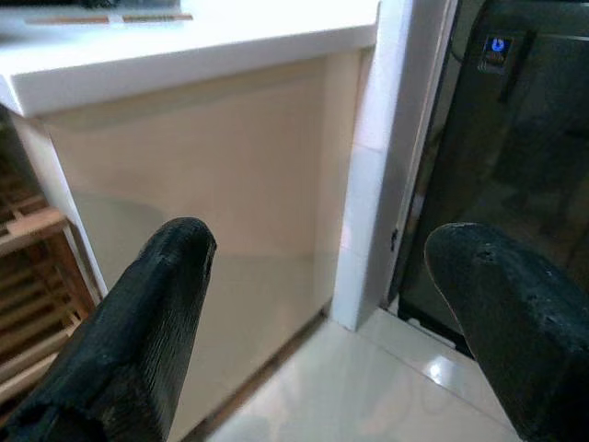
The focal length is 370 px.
(1) If you measured from the camera, would point <375, 133> or point <377, 392> be closer?
Solution: point <375, 133>
(2) If you measured from the camera, would point <341, 271> or point <145, 306> be closer?
Solution: point <145, 306>
(3) If you measured from the camera, would point <520, 330> or point <334, 230> be closer?
Solution: point <520, 330>
(4) Is point <320, 330> less than 250cm out from the lens? (yes/no)
Solution: yes
(5) What is the Euclidean distance between point <320, 330> and point <334, 230>, in cm? A rough figure will do.
Solution: about 34cm
